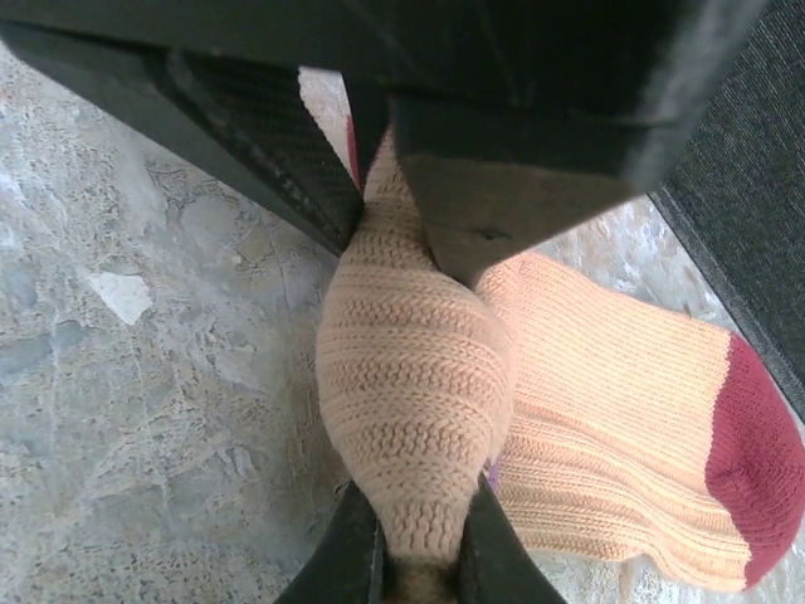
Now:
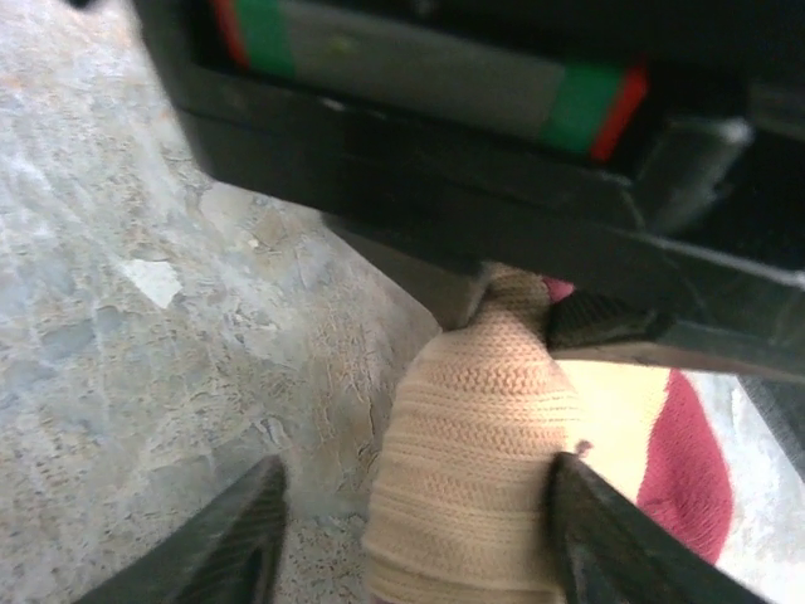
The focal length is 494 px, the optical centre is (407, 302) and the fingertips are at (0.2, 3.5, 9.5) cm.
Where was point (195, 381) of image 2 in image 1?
[156, 404]
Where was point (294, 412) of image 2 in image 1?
[265, 442]
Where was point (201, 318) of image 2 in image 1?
[170, 337]
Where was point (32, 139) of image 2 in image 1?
[10, 149]
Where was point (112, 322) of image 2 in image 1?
[72, 337]
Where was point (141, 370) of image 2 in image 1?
[98, 389]
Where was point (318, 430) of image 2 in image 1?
[291, 464]
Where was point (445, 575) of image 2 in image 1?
out of view
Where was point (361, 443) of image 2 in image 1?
[339, 480]
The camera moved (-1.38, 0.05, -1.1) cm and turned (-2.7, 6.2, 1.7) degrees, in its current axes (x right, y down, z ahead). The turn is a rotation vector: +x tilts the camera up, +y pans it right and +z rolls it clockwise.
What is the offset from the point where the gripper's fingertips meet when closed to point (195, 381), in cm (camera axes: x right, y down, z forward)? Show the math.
In image 1: (156, 404)
Lens distortion: small
Without the rotation = (156, 404) rotated by (2.7, -6.2, -1.7) degrees = (90, 394)
Parallax in x = 90 - 195 = -105 px
Pixels from centre = 90 - 407 = -317 px
Depth = (focal length · move right - pixels from centre · move ahead) / parallax = (494 · (-1.38) - (-317) · (-1.1)) / (-105) = (-681.72 - 348.7) / (-105) = -1030.42 / (-105) = 9.8 cm
Right of the camera = (x - centre x) · depth / focal length = (195 - 407) · 9.8 / 494 = -4.2 cm
Down from the camera = (y - centre y) · depth / focal length = (381 - 302) · 9.8 / 494 = 1.6 cm
From the fingertips = (right, down, depth) - fingertips = (-4.2, 1.6, 9.8) - (0.2, 3.5, 9.5) = (-4.4, -1.9, 0.3) cm
Would closing now pinch that exact spot? maybe
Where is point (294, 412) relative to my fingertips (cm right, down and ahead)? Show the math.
In image 1: (265, 442)
Lens distortion: small
Without the rotation = (265, 442) rotated by (2.7, -6.2, -1.7) degrees = (211, 427)
Parallax in x = 211 - 294 = -83 px
Pixels from centre = 211 - 407 = -196 px
Depth = (focal length · move right - pixels from centre · move ahead) / parallax = (494 · (-1.38) - (-196) · (-1.1)) / (-83) = (-681.72 - 215.6) / (-83) = -897.32 / (-83) = 10.8 cm
Right of the camera = (x - centre x) · depth / focal length = (294 - 407) · 10.8 / 494 = -2.5 cm
Down from the camera = (y - centre y) · depth / focal length = (412 - 302) · 10.8 / 494 = 2.4 cm
From the fingertips = (right, down, depth) - fingertips = (-2.5, 2.4, 10.8) - (0.2, 3.5, 9.5) = (-2.7, -1.1, 1.3) cm
Would closing now pinch that exact spot? no
